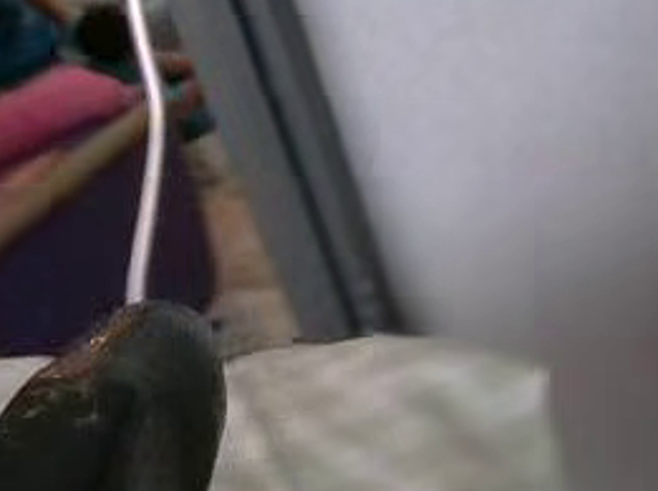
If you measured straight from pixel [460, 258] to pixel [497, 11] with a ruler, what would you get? Approximately 21.4cm.
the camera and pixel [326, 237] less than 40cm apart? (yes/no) No.
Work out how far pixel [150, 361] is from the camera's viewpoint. About 8.7cm.
